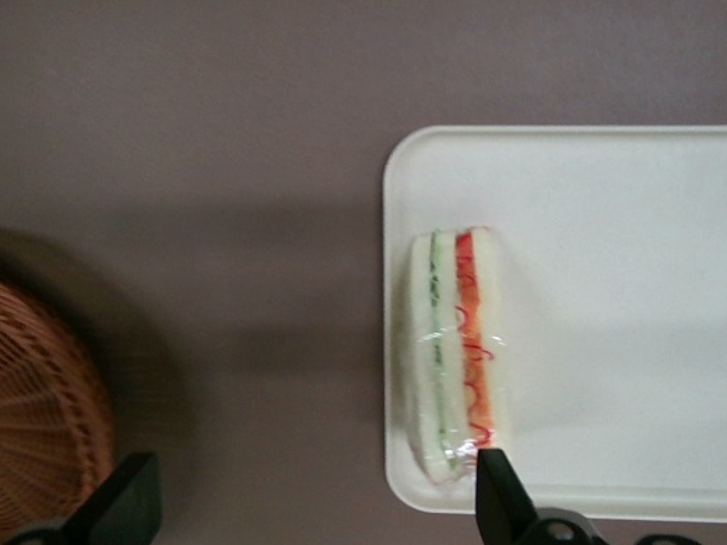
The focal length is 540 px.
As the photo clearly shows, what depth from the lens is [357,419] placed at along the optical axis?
0.388 meters

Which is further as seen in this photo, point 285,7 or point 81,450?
point 81,450

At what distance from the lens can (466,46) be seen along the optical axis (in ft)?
1.044

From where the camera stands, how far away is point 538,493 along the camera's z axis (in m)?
0.381

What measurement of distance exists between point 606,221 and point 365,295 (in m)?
0.160

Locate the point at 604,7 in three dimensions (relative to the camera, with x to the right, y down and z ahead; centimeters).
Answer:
(13.8, -15.2, 30.4)

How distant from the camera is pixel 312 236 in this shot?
0.358 m

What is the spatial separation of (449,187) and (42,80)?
266 millimetres

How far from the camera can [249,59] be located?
33.5 centimetres

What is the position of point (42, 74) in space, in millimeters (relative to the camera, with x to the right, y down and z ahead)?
(-202, -125, 352)

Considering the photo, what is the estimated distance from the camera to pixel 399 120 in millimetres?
333

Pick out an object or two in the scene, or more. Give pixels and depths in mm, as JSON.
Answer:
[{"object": "sandwich", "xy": [455, 347], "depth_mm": 298}]

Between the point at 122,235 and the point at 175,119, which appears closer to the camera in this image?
the point at 175,119

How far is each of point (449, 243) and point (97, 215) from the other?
0.235 m

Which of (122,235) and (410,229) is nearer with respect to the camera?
(410,229)

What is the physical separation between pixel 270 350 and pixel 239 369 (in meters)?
0.028

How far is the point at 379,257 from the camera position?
0.356 meters

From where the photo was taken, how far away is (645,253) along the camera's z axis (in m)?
0.332
